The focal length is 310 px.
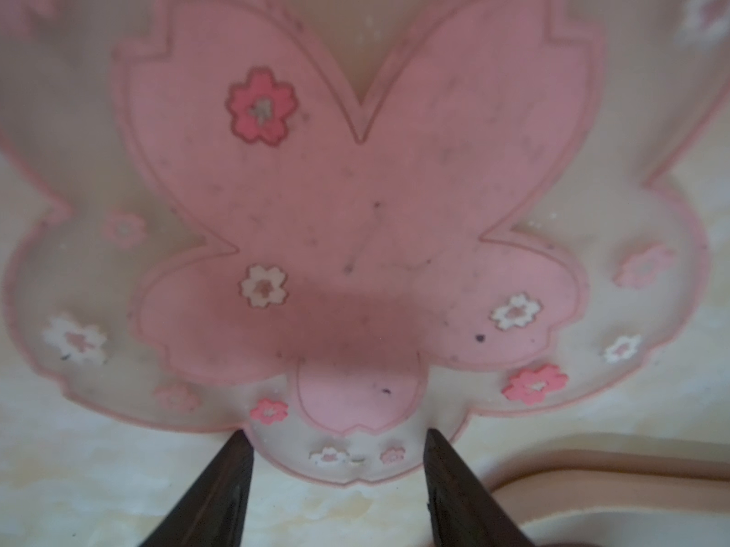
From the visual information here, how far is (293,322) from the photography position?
0.071 m

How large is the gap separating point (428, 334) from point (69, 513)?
0.147 m

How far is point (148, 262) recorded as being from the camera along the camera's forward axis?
0.059 m

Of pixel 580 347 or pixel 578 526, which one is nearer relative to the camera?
pixel 580 347

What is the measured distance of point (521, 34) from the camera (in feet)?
0.156

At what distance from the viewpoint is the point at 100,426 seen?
0.084 metres

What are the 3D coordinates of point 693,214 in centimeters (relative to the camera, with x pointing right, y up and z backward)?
(6.6, 1.1, -6.8)

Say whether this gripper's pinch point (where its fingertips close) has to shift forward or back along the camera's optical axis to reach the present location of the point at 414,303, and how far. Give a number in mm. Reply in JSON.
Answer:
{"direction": "back", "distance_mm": 23}

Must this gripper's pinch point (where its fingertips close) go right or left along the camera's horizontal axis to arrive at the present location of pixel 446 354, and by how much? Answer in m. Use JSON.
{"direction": "right", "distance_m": 0.029}

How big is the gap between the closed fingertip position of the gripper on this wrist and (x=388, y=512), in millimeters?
53

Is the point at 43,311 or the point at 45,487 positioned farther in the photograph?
the point at 45,487

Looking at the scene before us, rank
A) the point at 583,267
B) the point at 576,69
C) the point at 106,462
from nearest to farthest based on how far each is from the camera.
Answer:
the point at 576,69 → the point at 583,267 → the point at 106,462

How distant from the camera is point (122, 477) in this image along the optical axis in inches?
3.84

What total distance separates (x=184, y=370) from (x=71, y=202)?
0.144ft

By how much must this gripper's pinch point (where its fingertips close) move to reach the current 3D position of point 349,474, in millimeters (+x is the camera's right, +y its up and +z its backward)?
(2, -17, -13)

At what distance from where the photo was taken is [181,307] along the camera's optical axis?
0.217 ft

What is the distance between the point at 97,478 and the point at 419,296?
4.79 inches

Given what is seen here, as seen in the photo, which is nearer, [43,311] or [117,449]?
[43,311]

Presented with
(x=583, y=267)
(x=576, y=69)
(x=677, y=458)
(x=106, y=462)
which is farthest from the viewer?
(x=677, y=458)

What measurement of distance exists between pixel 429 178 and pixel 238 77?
0.117ft

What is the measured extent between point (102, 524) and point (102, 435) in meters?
0.060

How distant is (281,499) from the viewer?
11.3 cm

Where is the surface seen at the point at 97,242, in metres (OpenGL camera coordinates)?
(-0.053, 0.006, -0.056)

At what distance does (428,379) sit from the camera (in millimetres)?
86

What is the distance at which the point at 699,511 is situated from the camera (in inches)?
4.25

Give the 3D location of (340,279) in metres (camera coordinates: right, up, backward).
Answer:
(-0.006, -0.001, -0.067)

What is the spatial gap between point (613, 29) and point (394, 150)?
0.035 m
